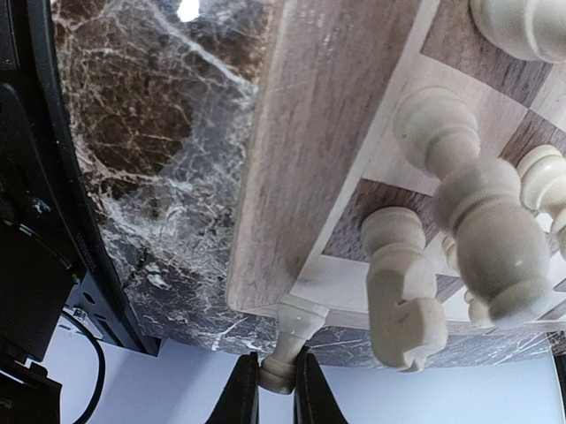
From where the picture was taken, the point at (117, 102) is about eight centimetres away.
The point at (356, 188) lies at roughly seven centimetres from the camera.
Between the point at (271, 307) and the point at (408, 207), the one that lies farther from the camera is the point at (271, 307).
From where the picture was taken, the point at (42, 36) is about six centimetres away.
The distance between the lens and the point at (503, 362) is twenty-eight centimetres.
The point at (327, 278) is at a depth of ten centimetres.
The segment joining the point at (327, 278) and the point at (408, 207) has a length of four centimetres.
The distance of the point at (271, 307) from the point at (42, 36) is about thirteen centimetres.
